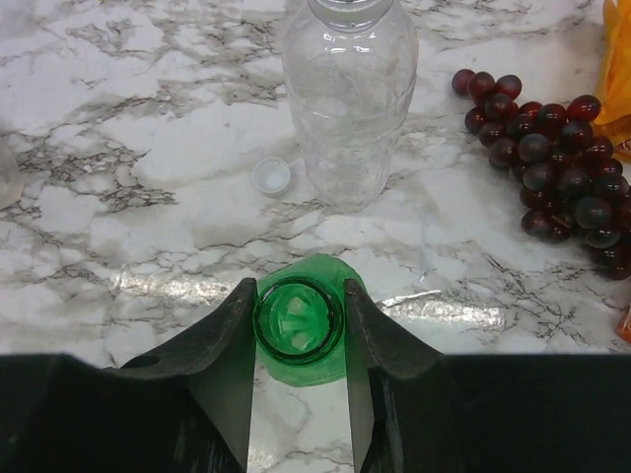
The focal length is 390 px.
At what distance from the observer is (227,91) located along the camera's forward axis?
35.1 centimetres

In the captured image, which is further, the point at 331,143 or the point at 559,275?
the point at 559,275

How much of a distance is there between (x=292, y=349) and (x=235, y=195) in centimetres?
22.3

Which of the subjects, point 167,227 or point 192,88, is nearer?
point 167,227

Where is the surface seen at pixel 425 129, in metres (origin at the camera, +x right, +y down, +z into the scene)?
(0.092, -0.094, 0.331)

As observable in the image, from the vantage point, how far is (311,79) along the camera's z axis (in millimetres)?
169

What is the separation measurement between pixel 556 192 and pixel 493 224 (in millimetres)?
51

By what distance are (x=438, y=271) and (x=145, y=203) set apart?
0.250m

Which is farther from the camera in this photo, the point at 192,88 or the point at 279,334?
the point at 192,88

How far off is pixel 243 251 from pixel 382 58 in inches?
7.89

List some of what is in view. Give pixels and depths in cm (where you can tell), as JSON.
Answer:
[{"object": "small green bottle", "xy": [330, 367], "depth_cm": 13.8}, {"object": "larger clear bottle", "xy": [350, 89]}]

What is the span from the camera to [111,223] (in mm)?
329

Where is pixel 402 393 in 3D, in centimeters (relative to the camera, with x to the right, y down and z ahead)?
(1.1, 1.9, 4.8)

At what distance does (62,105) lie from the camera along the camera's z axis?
0.357 meters

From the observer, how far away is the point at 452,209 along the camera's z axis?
1.031 feet

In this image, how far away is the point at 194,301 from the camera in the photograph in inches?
12.19

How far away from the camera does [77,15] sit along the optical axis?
38.0cm

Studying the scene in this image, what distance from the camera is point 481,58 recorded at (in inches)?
13.54
